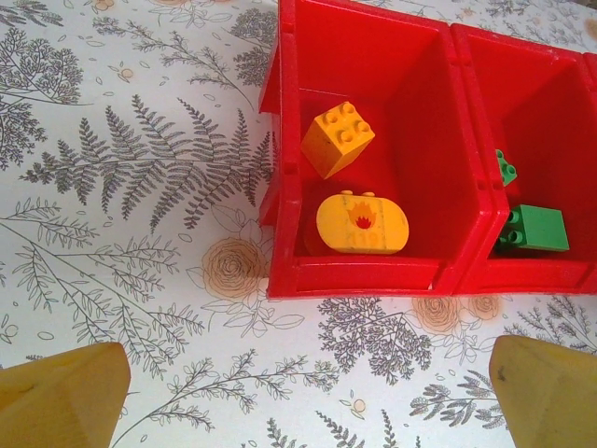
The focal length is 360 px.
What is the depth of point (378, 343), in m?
0.242
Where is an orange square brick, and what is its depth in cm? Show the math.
Location: (338, 136)
Opposite edges: (308, 159), (361, 117)
Size in pixels = √((361 - 308)² + (159 - 117)²) = 68 px
True size ≈ 4.7 cm
Distance from the camera = focal length × true size / size in pixels = 360 × 4.7 / 68 = 24.9 cm
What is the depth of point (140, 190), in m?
0.234
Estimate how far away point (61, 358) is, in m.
0.083
